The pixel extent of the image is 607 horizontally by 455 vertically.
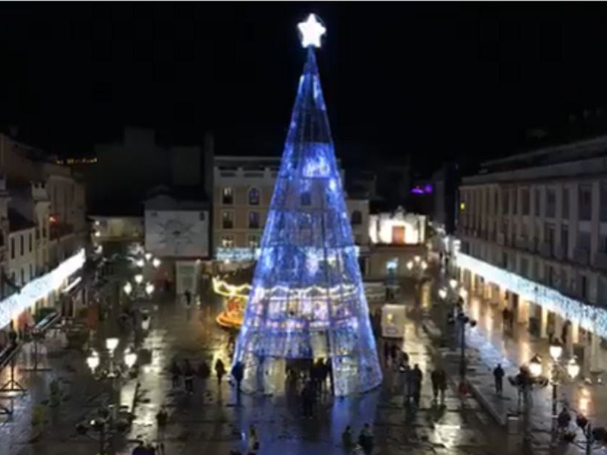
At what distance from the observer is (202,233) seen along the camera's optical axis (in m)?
74.1

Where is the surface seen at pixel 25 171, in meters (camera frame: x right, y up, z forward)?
(-18.11, 3.66, 57.77)

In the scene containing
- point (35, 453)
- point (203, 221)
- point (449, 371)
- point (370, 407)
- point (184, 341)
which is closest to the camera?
point (35, 453)

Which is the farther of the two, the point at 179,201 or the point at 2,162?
the point at 179,201

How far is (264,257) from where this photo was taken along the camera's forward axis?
125 ft

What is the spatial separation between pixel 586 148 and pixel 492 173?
18.6m

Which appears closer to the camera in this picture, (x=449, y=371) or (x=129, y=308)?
(x=449, y=371)

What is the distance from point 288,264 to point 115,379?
944cm

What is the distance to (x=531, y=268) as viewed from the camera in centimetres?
5648

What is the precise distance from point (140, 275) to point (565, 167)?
3641 cm

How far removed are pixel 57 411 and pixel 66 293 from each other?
26.6 metres

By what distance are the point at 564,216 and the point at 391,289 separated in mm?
19194

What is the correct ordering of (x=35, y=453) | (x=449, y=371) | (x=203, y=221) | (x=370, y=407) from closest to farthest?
(x=35, y=453), (x=370, y=407), (x=449, y=371), (x=203, y=221)

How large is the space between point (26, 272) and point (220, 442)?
26.4 m

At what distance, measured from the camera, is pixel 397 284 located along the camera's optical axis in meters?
70.7

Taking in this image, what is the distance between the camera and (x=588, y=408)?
1374 inches

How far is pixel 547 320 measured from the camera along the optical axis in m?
52.5

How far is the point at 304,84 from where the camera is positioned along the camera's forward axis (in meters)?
38.9

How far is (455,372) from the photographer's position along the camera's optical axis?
41.7 metres

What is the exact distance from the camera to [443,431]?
31.6m

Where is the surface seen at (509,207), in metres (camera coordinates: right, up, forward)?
(14.61, 1.43, 62.83)

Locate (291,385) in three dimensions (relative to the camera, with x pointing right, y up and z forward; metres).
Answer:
(-0.51, -6.87, 38.34)
